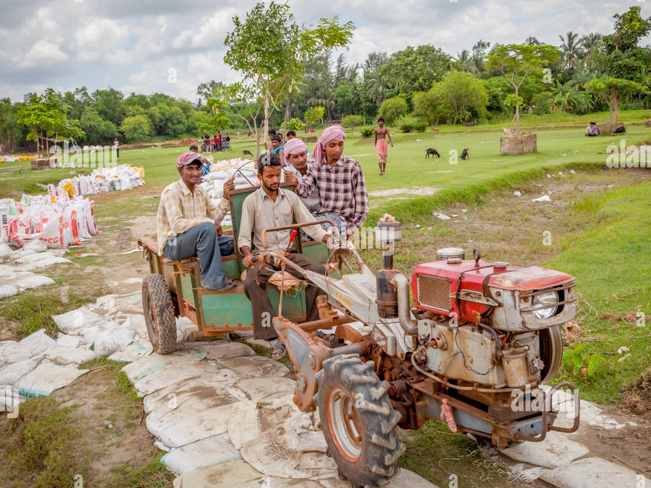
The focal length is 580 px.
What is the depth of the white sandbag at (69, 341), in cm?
697.3
